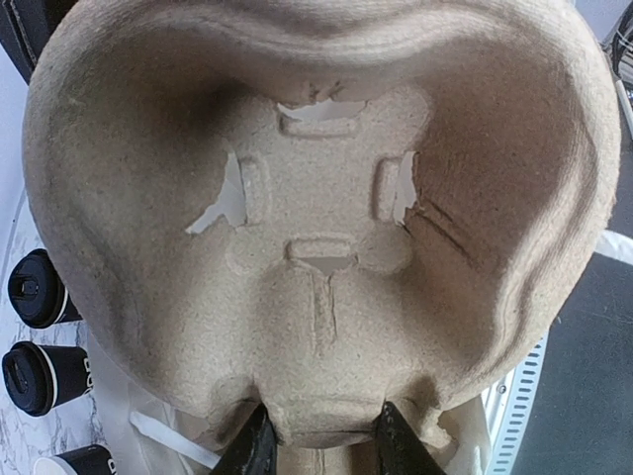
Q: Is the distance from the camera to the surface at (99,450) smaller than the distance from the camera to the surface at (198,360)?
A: no
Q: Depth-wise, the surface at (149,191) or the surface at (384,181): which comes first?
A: the surface at (149,191)
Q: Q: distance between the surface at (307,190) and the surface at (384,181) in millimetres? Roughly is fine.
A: 21 mm
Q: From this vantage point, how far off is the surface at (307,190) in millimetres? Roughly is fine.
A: 88 mm
